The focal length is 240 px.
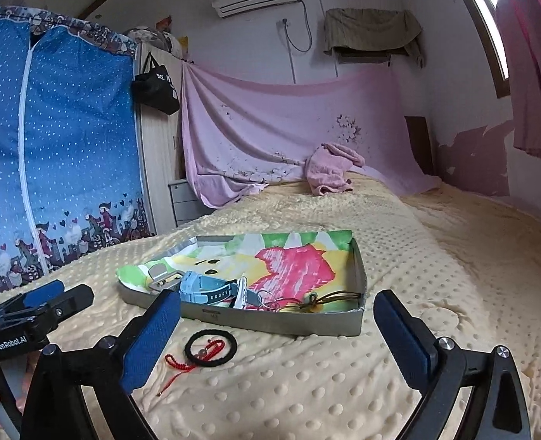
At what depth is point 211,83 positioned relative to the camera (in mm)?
1680

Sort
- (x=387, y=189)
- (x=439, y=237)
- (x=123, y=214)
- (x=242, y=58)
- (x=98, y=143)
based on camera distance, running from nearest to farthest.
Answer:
(x=439, y=237), (x=98, y=143), (x=123, y=214), (x=387, y=189), (x=242, y=58)

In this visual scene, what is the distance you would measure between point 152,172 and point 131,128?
341 millimetres

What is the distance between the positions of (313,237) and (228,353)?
296mm

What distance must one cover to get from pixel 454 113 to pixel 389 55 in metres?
0.744

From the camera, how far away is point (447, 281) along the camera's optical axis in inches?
10.62

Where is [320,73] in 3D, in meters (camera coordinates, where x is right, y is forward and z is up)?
(0.385, 1.584, 1.150)

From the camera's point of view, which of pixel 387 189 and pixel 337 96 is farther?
pixel 337 96

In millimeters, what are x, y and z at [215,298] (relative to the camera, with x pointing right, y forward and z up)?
(-72, 295, -102)

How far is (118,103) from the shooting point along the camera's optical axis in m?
1.005

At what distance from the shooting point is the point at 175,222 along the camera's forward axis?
1.600m

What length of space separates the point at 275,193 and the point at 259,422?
1.211 metres

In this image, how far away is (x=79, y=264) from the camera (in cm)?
39.1

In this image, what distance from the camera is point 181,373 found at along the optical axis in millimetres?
179

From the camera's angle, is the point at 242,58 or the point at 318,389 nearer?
the point at 318,389

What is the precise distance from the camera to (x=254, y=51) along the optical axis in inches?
64.30

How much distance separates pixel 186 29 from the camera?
1.714 metres

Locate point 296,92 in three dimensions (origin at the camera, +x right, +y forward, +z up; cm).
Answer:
(19.6, 162.4, 96.6)

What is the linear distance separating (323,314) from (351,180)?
106.3cm

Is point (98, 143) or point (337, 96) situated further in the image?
point (337, 96)

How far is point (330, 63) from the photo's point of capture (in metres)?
1.542

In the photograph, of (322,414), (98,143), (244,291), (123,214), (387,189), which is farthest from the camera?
(387,189)

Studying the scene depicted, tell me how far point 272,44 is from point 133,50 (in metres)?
1.105
